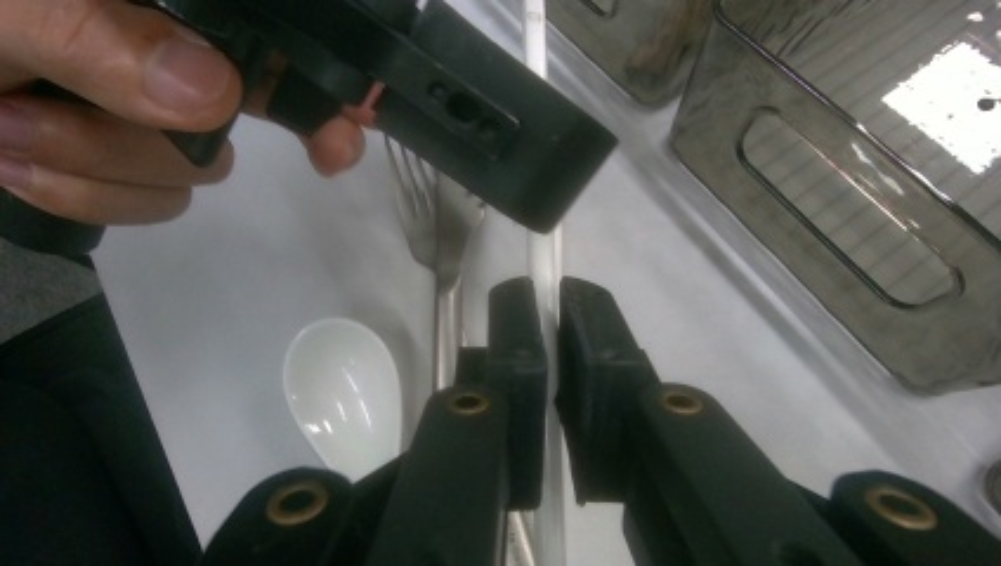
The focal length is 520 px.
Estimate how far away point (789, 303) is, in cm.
21.1
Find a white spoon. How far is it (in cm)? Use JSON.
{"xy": [343, 378], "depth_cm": 19.6}
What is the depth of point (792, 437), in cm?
19.4
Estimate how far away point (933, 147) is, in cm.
22.9
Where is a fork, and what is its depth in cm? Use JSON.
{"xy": [440, 208], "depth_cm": 21.9}
